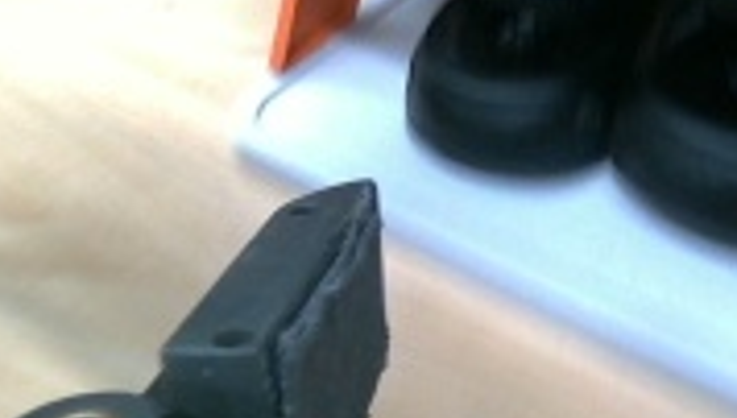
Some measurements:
In camera coordinates, the spot at pixel <291, 242> has a depth of 9 centimeters.
Of the spot at pixel <714, 279> and the spot at pixel <581, 184>, the one with the larger depth is the spot at pixel <581, 184>.
The straight-line distance between the spot at pixel <291, 242> and the spot at pixel <714, 279> is 17 centimeters.
The Euclidean distance from the spot at pixel <581, 138> to the spot at pixel <18, 2> measures 28 centimeters.
